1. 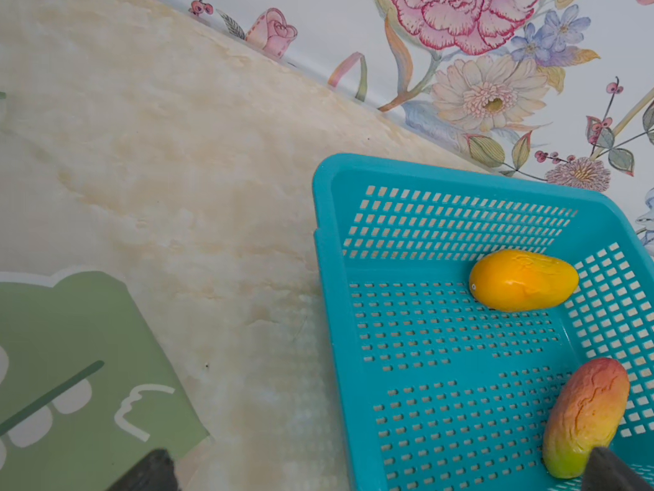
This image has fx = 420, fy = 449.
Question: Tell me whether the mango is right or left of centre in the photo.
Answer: right

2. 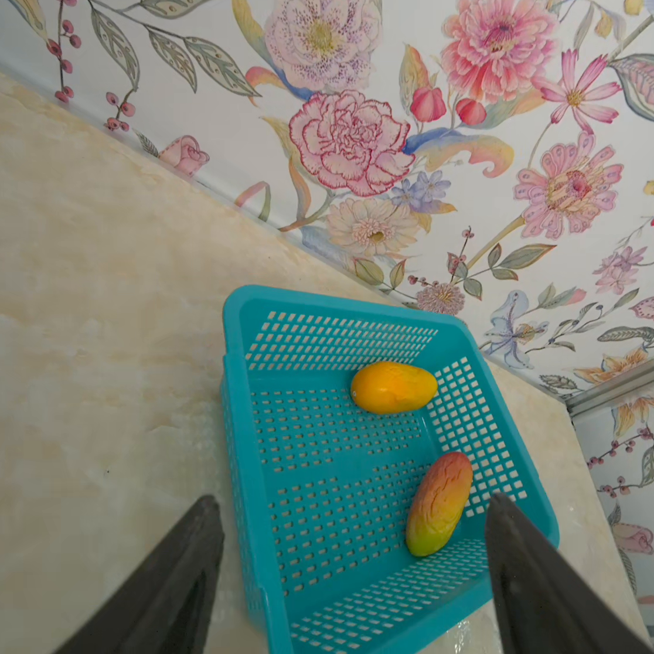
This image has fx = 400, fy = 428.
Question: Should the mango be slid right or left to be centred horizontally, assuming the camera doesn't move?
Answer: left

